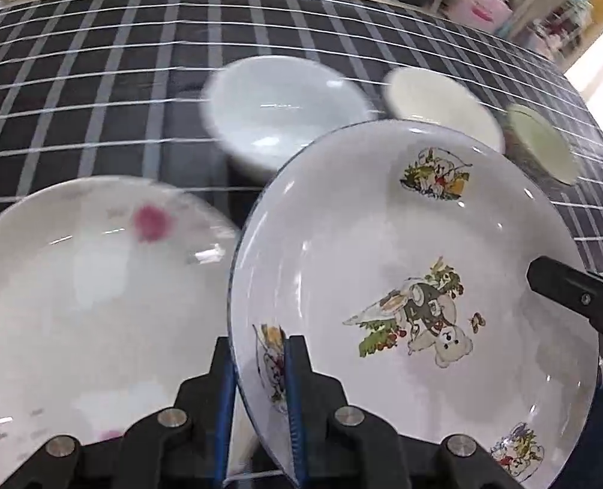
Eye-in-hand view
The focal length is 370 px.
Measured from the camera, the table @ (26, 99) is 248 mm away.
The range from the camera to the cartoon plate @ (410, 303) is 157 mm.
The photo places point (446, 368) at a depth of 150 mm.
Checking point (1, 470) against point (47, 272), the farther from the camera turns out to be point (47, 272).
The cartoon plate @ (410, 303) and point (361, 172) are 61 mm apart.
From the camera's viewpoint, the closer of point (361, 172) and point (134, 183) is point (361, 172).
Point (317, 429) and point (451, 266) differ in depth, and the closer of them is point (317, 429).
